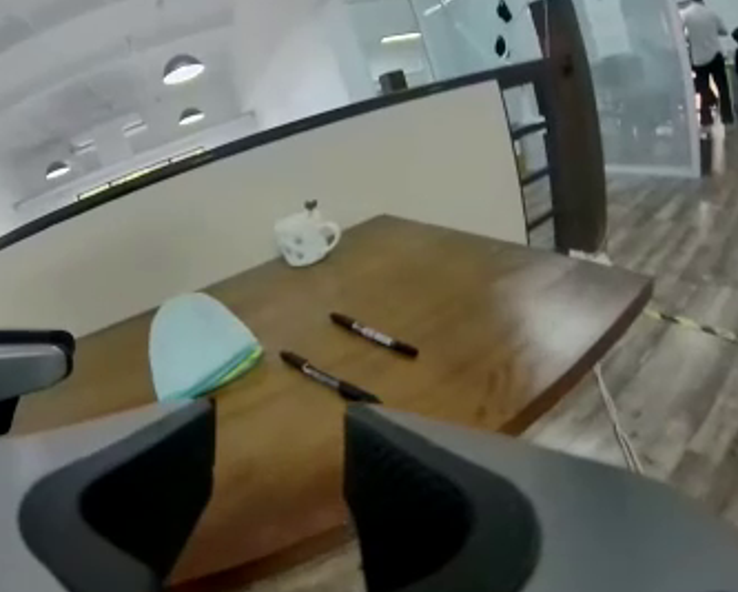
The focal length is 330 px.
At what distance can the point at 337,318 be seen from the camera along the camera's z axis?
440 millimetres

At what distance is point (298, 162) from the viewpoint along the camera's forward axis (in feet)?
2.28

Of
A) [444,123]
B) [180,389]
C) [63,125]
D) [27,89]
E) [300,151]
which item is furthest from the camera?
[63,125]

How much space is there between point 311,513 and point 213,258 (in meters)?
0.59

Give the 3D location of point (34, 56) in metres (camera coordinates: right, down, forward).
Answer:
(-3.872, -2.791, 2.022)

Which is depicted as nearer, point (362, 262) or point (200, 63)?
point (362, 262)

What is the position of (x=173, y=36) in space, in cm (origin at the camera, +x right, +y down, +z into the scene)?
(-254.9, -358.6, 320.3)

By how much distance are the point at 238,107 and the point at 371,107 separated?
5191mm

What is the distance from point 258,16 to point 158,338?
4.69 metres

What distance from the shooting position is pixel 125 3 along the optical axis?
2238 millimetres

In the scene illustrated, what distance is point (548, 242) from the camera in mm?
1392

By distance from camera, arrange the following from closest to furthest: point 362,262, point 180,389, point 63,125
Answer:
point 180,389 → point 362,262 → point 63,125

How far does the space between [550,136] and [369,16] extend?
10.635ft

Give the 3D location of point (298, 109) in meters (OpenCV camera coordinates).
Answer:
(-0.825, -2.369, 3.765)

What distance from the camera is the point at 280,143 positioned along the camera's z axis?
662mm

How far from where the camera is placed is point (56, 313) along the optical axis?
1.755ft

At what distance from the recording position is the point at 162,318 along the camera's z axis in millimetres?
426

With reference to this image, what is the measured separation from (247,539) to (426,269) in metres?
0.41

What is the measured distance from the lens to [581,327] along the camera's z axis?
0.32 metres

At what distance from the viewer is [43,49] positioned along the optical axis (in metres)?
2.04

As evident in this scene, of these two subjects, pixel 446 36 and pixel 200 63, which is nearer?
pixel 200 63

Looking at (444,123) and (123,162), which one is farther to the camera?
(123,162)

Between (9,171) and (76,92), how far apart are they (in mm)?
1855
